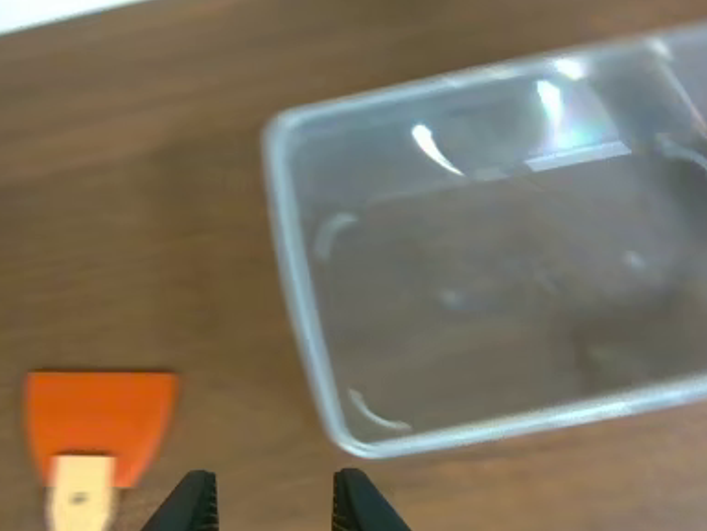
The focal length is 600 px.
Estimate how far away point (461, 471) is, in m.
0.35
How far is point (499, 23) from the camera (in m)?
0.46
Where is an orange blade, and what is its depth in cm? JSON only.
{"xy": [96, 413], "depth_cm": 37.3}
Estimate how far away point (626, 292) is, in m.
0.38
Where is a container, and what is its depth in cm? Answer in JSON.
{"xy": [569, 216], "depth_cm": 39.6}
